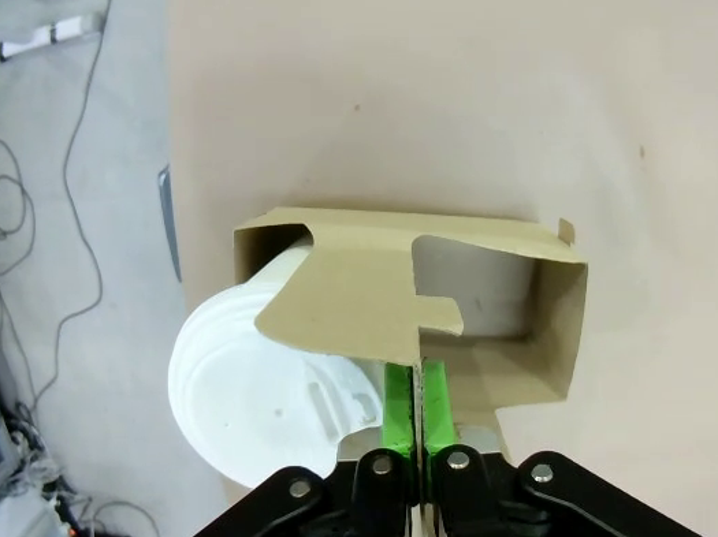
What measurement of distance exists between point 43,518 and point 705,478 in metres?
1.897

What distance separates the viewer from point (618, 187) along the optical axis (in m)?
0.305

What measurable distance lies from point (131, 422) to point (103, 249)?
0.549 m

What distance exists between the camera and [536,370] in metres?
0.296

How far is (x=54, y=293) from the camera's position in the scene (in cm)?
132.9

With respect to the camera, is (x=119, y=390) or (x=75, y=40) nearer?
(x=75, y=40)

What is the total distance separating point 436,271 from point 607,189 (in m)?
0.132

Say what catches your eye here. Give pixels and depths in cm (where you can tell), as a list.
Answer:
- carrier (568, 338): 27.3 cm
- lidded cup (244, 379)

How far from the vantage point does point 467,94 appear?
30.1cm

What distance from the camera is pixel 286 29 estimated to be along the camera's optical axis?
0.299 meters

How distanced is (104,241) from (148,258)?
0.152m

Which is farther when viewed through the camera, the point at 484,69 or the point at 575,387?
the point at 575,387

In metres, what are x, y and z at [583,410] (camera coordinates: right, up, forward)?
(0.172, -0.110, 0.346)

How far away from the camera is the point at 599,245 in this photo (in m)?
0.316

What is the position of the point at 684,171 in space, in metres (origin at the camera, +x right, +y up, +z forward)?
(0.231, 0.071, 0.297)

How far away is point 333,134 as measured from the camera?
0.314 metres

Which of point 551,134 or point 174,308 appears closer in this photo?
point 551,134

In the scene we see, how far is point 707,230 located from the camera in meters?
0.305
